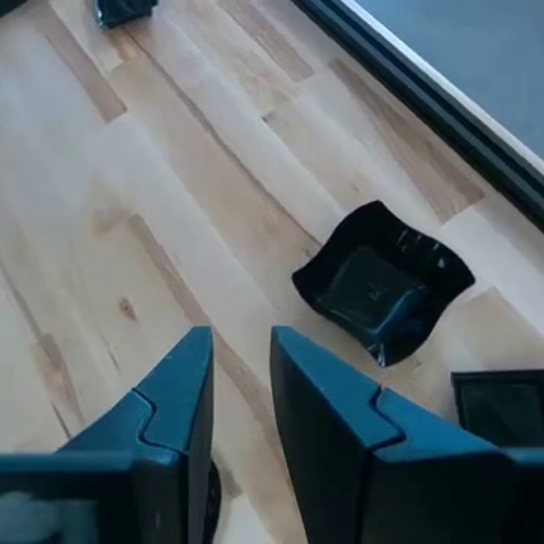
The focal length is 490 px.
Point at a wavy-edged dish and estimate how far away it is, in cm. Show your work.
Location: (384, 290)
Edge pixels: (330, 236), (435, 324)
Size in the image = sqrt((435 - 330)^2 + (324 - 236)^2) = 137 px
True size: about 8.8 cm
Depth = focal length * true size / size in the image = 490 * 8.8 / 137 = 31.5 cm
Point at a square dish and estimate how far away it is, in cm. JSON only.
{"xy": [511, 405], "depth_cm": 30.1}
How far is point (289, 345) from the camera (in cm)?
9.7
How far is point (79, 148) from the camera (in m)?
0.445
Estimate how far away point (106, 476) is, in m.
0.034
